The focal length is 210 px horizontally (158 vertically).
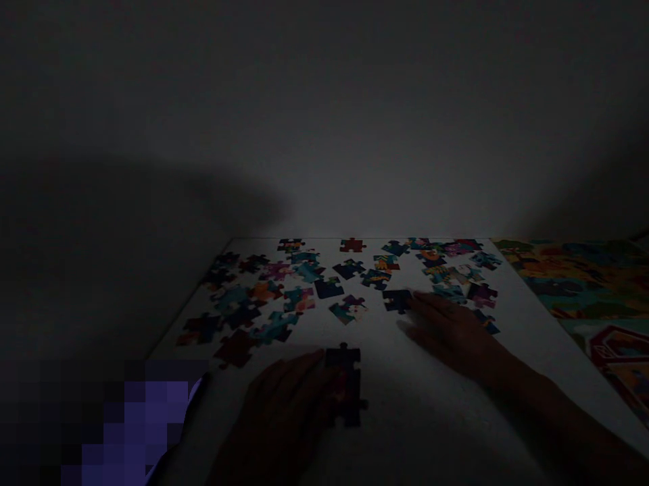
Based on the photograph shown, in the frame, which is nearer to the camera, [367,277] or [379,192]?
[367,277]

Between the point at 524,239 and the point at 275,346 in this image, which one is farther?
the point at 524,239

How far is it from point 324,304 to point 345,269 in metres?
0.092

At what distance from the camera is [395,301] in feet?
1.068

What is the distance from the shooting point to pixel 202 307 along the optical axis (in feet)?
1.196

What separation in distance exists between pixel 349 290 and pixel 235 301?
18.4 centimetres

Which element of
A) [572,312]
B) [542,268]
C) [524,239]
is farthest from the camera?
[524,239]

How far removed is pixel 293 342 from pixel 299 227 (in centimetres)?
28.9

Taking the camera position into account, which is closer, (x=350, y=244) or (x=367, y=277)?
(x=367, y=277)

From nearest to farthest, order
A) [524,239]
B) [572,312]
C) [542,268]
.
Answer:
1. [572,312]
2. [542,268]
3. [524,239]

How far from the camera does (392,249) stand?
424 mm

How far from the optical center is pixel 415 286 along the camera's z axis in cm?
34.4

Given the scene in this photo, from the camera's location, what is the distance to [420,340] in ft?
0.860

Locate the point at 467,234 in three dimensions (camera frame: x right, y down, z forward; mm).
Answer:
(321, -25, 429)

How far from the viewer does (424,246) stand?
1.380ft

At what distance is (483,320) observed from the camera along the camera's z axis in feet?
0.928

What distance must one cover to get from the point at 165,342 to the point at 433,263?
44.9cm

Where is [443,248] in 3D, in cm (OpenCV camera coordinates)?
(25.1, 1.4, 41.1)

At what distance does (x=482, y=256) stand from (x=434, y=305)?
0.702 ft

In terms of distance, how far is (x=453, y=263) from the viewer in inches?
14.75

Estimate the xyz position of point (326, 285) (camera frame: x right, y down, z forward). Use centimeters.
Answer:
(0.5, 9.8, 37.0)

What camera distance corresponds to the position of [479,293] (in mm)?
318

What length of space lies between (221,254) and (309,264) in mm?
185
